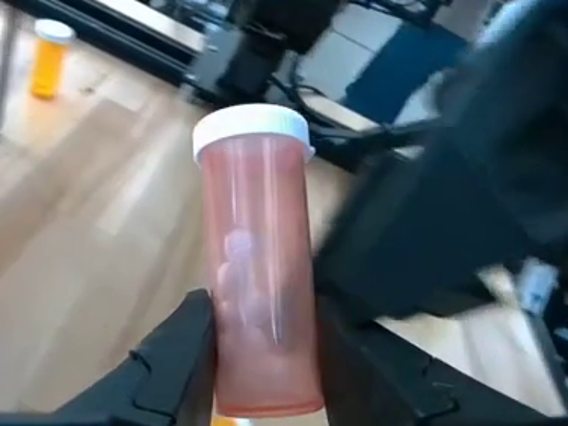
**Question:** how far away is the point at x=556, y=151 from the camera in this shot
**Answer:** That's 10.7 cm.

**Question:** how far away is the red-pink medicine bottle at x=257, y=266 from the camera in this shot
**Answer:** That's 10.0 cm.

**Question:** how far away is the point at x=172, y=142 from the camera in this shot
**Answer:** That's 46.2 cm.

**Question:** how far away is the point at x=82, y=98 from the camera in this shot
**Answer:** That's 44.3 cm.

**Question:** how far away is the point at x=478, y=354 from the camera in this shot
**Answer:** That's 44.7 cm.

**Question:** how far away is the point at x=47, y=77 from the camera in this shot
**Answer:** That's 40.9 cm.

